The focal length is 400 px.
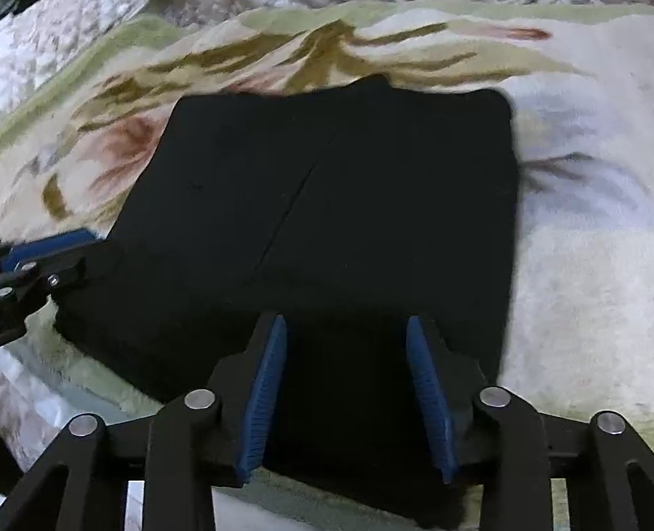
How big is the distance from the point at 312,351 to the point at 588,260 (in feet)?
0.383

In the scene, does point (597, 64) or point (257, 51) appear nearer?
point (597, 64)

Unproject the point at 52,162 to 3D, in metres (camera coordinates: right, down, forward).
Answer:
(-0.281, -0.096, 0.324)

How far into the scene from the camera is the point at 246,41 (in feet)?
1.358

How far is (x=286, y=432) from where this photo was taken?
0.120 meters

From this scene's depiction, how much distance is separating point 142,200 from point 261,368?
0.157 meters

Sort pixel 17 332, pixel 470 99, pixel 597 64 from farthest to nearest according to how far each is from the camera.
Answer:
pixel 597 64 → pixel 470 99 → pixel 17 332

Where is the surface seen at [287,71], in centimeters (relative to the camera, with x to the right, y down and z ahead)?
(-3.9, -18.3, 34.5)

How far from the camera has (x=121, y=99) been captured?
379mm

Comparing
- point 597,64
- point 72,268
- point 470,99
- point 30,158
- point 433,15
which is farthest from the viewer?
point 30,158

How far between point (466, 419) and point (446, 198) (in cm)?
10.2

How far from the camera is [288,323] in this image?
13.7 centimetres

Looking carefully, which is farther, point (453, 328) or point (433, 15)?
point (433, 15)

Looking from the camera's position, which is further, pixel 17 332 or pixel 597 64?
pixel 597 64

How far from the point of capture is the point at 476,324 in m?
0.126

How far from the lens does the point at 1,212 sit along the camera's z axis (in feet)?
0.958

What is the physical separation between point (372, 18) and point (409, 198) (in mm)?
323

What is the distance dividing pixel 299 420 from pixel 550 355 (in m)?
0.090

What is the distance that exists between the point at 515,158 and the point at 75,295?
227mm

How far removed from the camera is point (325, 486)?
11.9 cm

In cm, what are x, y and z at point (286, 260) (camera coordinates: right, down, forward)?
(-1.6, -0.2, 15.2)

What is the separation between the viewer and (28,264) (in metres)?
0.141

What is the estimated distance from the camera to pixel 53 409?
0.571 feet
